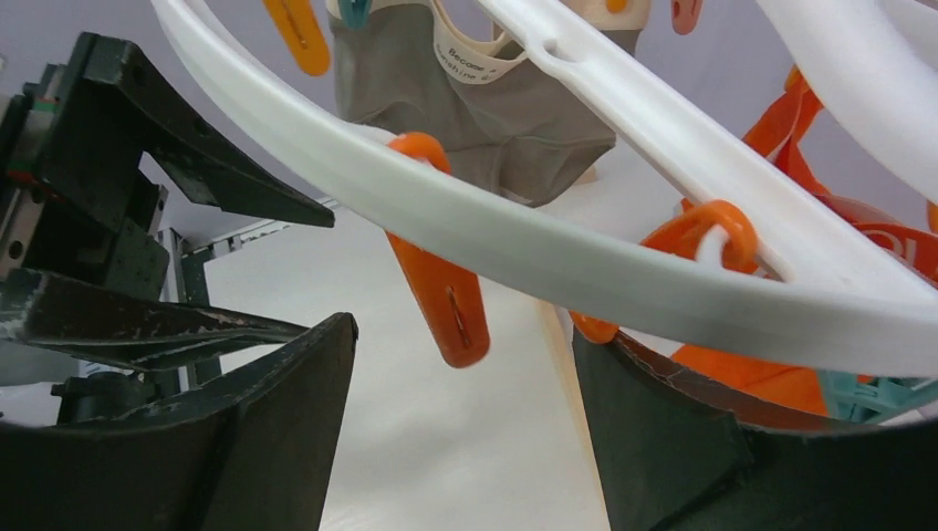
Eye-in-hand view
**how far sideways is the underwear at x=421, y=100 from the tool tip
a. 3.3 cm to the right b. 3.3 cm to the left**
b. 3.3 cm to the left

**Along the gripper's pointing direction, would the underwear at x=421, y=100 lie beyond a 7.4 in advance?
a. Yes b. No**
a. Yes

